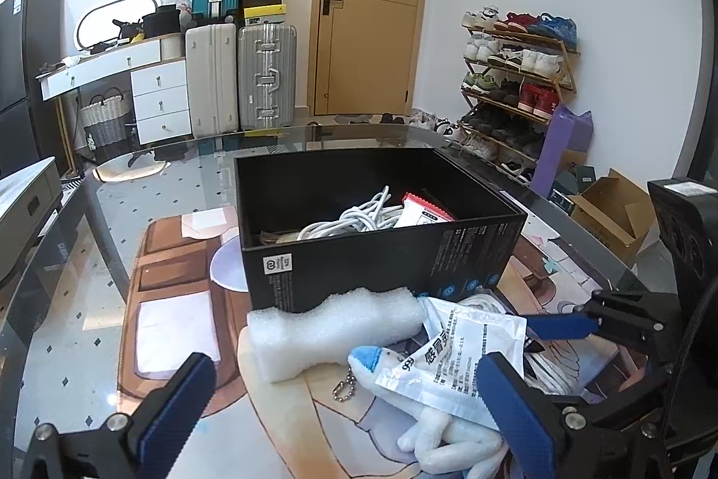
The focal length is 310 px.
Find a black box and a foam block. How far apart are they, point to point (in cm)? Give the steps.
Black box: at (285, 193), depth: about 24.2 cm
Foam block: at (288, 342), depth: about 14.5 cm
Gap in the image plane: about 9.7 cm
Depth gap = 24.2 - 14.5 = 9.7 cm
Straight-line distance = sqrt(gap in the image plane^2 + depth gap^2) = sqrt(9.7^2 + 9.7^2) = 13.7 cm
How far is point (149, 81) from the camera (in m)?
1.29
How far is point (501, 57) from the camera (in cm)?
123.6
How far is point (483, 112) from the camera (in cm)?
163.4
